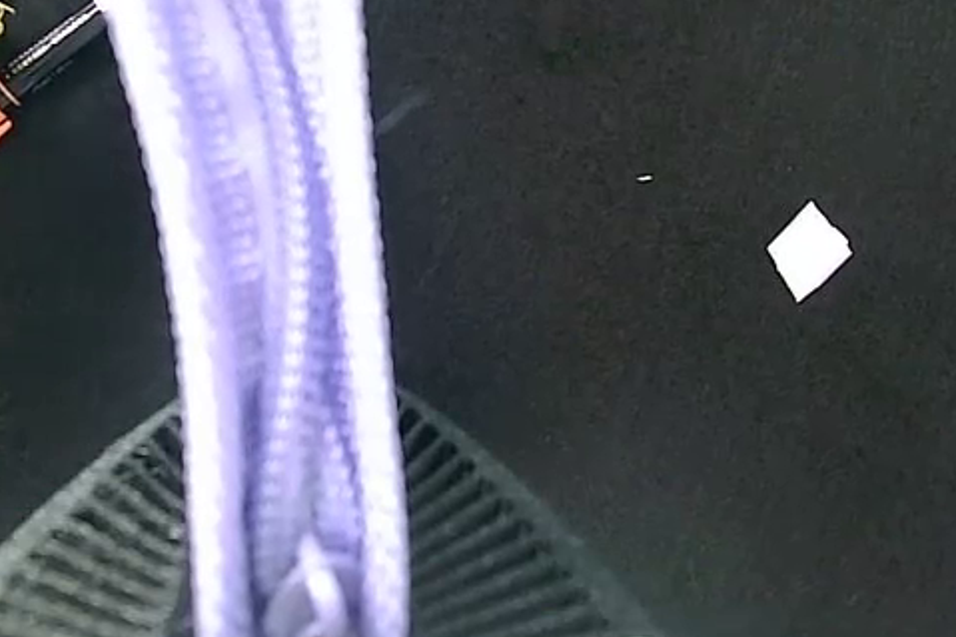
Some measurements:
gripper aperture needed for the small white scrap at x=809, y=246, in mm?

About 23 mm

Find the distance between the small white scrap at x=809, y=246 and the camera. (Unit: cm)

About 27.5 cm

